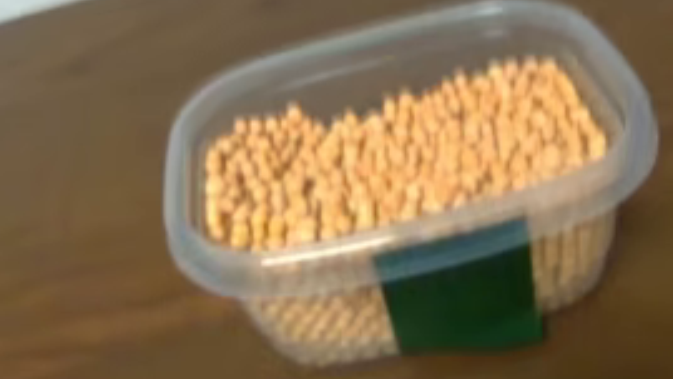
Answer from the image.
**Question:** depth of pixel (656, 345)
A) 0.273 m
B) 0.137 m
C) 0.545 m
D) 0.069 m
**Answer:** A

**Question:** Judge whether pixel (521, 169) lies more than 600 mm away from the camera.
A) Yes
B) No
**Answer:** B

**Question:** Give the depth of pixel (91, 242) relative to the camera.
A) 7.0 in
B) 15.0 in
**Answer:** B

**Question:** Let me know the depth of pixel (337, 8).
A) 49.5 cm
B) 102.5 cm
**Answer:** A

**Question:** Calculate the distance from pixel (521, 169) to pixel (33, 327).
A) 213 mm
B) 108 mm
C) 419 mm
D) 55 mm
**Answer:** A

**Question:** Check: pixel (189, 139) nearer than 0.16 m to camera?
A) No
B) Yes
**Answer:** A

